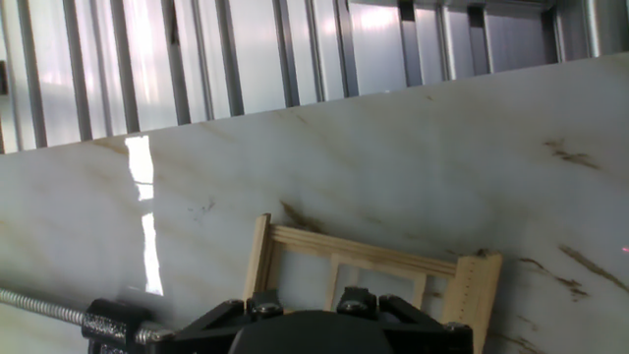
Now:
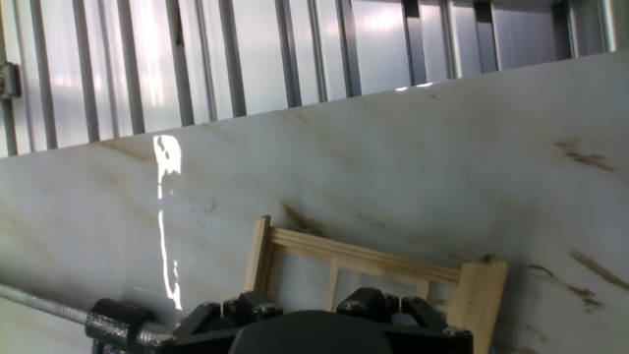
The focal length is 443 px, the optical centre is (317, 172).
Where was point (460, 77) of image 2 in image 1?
[454, 79]
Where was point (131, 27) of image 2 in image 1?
[124, 24]
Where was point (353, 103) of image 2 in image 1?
[351, 103]
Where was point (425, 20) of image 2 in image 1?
[420, 24]
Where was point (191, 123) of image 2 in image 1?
[187, 122]
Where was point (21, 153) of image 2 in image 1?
[8, 152]
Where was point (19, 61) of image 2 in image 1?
[5, 58]
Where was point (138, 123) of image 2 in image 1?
[132, 122]
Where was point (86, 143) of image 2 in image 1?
[78, 141]
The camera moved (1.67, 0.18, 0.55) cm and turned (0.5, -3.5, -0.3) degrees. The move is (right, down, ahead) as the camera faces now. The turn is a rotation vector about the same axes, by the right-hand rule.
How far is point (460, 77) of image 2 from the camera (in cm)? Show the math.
In image 1: (454, 79)
Lens distortion: small
Corrected for the turn = (454, 79) rotated by (-0.5, 3.5, 0.3) degrees = (484, 82)
Parallax in x = 484 - 460 = 24 px
Pixels from centre = 484 - 317 = 167 px
Depth = (focal length · move right - pixels from centre · move ahead) / parallax = (443 · 1.67 - 167 · 0.55) / 24 = (739.81 - 91.85) / 24 = 647.96 / 24 = 27.0 cm
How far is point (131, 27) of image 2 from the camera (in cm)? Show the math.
In image 1: (124, 24)
Lens distortion: small
Corrected for the turn = (124, 24) rotated by (-0.5, 3.5, 0.3) degrees = (157, 31)
Parallax in x = 157 - 131 = 26 px
Pixels from centre = 157 - 317 = -160 px
Depth = (focal length · move right - pixels from centre · move ahead) / parallax = (443 · 1.67 - (-160) · 0.55) / 26 = (739.81 - (-88)) / 26 = 827.81 / 26 = 31.8 cm
